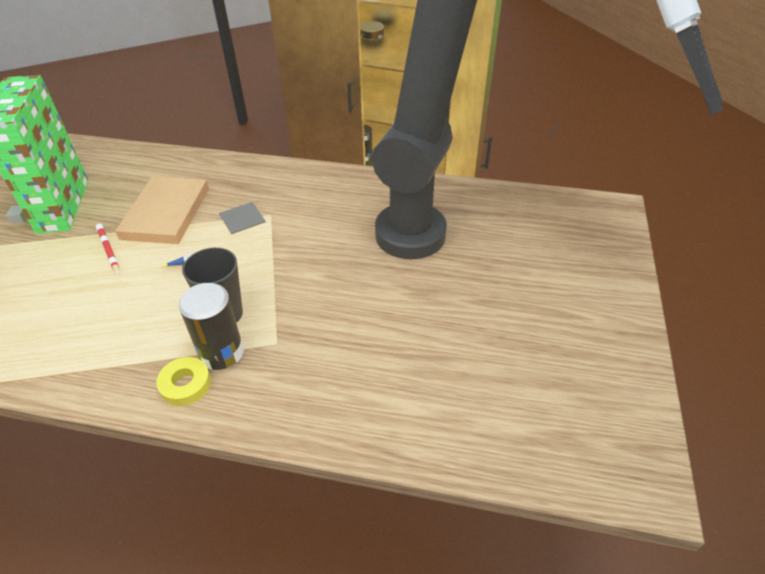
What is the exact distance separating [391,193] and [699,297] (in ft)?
4.745

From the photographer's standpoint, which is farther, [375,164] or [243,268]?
[243,268]

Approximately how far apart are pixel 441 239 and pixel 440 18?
0.380 meters

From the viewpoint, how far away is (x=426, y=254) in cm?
99.0

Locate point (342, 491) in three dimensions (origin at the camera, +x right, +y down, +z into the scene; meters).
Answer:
(-0.103, 0.527, 1.472)

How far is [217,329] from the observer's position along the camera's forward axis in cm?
77.2

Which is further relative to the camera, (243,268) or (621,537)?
(621,537)

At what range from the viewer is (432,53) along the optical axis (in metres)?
0.747

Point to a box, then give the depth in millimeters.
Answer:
(38, 155), 973 millimeters

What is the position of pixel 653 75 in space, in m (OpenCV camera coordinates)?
(1.444, -1.125, 3.042)

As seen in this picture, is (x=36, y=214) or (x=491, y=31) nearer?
(x=36, y=214)

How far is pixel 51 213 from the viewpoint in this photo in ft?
3.383

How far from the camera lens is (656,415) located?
2.545 feet

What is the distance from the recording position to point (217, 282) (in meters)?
0.809

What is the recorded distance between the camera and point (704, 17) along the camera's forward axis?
280.3 centimetres

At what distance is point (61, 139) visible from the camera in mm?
1069

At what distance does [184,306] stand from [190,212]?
1.191ft

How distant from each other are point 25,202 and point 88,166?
22.9 cm
